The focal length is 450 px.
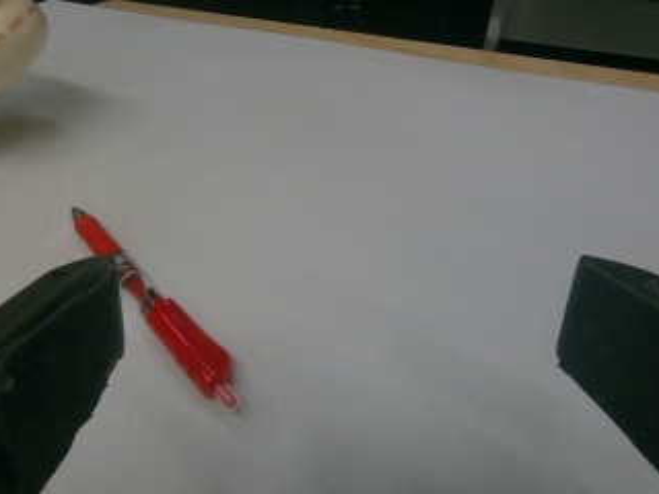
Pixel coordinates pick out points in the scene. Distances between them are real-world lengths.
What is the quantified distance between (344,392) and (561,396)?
0.074m

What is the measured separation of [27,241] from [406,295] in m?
0.189

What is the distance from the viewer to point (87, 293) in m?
0.070

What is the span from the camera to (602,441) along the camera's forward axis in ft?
0.491

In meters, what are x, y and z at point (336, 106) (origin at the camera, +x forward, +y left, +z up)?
(0.327, -0.005, 0.103)

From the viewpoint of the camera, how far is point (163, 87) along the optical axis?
0.355m

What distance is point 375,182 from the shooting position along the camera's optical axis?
0.840 ft

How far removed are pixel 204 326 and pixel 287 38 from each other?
1.174 feet

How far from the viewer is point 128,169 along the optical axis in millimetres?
265

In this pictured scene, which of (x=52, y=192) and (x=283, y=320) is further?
(x=52, y=192)

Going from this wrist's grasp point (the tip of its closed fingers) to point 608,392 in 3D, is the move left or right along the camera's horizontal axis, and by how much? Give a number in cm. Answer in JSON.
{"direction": "right", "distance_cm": 5.0}

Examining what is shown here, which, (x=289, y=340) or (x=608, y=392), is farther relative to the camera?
(x=289, y=340)

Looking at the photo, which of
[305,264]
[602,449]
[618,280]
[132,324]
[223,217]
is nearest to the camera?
[618,280]

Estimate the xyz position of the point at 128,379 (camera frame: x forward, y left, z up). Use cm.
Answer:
(16.1, 7.5, -4.9)

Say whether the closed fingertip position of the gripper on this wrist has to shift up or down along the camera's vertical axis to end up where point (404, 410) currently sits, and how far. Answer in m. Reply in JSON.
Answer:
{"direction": "down", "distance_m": 0.049}

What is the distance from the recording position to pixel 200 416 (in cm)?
15.1

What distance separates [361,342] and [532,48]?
166.5 cm

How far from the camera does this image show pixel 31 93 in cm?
35.1

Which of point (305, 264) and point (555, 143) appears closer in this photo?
point (305, 264)

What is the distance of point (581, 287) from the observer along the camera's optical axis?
0.089 metres

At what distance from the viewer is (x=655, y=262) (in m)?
0.210

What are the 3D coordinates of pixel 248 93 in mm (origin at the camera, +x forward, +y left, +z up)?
(345, 64, 120)

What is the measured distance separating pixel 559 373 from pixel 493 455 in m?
0.043

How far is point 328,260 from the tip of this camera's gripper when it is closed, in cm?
9.6

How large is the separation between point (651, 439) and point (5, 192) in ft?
0.993

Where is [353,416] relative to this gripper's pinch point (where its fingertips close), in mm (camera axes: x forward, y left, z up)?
(40, -8, -51)

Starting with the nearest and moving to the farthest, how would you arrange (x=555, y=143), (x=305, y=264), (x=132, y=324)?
(x=132, y=324) → (x=305, y=264) → (x=555, y=143)
